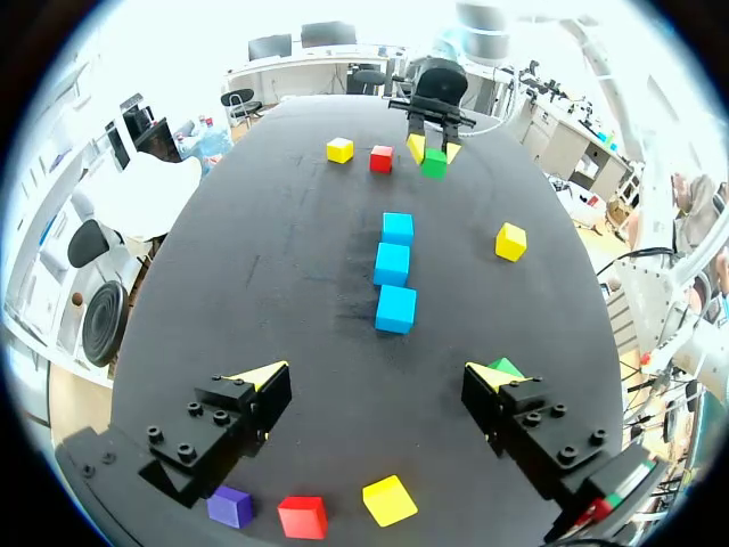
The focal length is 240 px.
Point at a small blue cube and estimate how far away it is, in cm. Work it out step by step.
Location: (395, 308)
Edges: (392, 332), (400, 287)
Span in pixels = sqrt((400 - 392)^2 + (332 - 287)^2) = 46 px
Physical span ≈ 3.9 cm
Depth = focal length * physical span / span in pixels = 240 * 3.9 / 46 = 20.3 cm
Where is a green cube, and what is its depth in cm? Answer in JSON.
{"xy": [436, 160], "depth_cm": 27.2}
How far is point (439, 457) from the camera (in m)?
0.155
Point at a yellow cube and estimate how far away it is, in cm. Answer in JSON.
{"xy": [513, 238], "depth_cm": 24.4}
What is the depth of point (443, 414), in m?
0.176
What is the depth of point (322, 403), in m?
0.176
